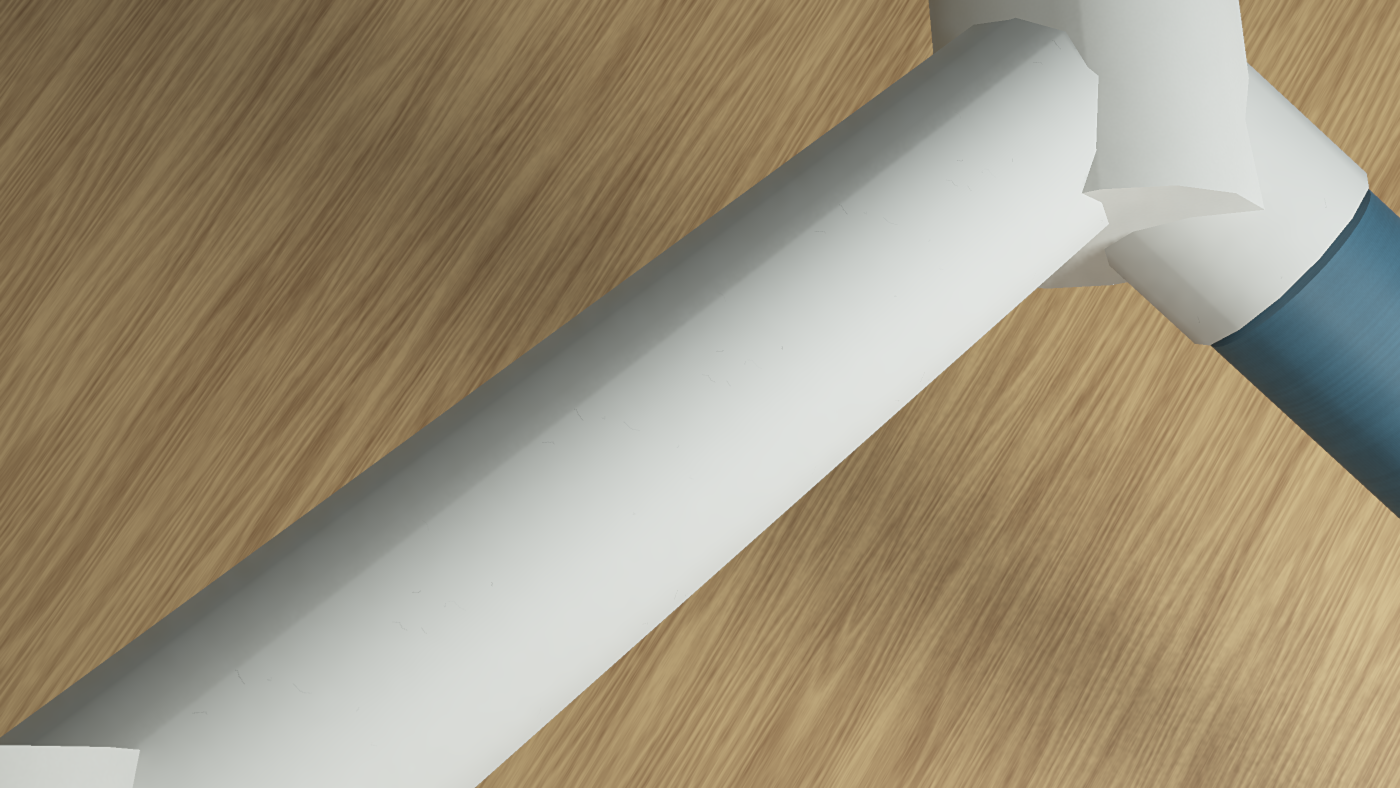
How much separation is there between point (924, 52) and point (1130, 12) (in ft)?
1.149

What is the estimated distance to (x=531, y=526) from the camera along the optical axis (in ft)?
1.156

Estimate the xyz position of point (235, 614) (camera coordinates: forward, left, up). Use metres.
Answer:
(0.333, 0.083, -0.040)

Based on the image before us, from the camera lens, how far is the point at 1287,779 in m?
0.729

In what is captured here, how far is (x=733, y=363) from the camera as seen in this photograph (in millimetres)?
384

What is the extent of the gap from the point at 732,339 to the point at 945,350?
0.213 ft

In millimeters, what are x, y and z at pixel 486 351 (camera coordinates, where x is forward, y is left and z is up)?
(774, 89, 18)

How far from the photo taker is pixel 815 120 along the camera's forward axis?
798 mm

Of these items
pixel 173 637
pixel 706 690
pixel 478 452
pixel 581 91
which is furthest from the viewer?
pixel 581 91

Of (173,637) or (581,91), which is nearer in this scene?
(173,637)

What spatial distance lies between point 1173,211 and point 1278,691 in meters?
0.335

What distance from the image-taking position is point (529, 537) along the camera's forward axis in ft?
1.152

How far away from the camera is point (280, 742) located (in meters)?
0.319

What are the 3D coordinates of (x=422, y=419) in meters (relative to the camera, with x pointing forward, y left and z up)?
(0.767, 0.115, -0.011)

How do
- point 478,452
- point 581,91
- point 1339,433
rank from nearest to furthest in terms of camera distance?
point 478,452, point 1339,433, point 581,91

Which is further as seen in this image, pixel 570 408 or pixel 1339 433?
pixel 1339 433

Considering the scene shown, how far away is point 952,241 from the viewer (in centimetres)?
42.1

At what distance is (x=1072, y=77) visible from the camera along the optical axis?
0.453m

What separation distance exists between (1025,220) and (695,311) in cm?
9.4

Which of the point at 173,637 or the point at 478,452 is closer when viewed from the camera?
the point at 173,637

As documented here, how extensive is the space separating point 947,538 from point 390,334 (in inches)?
9.67

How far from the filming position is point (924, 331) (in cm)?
41.7

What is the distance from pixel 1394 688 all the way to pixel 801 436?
44.1cm
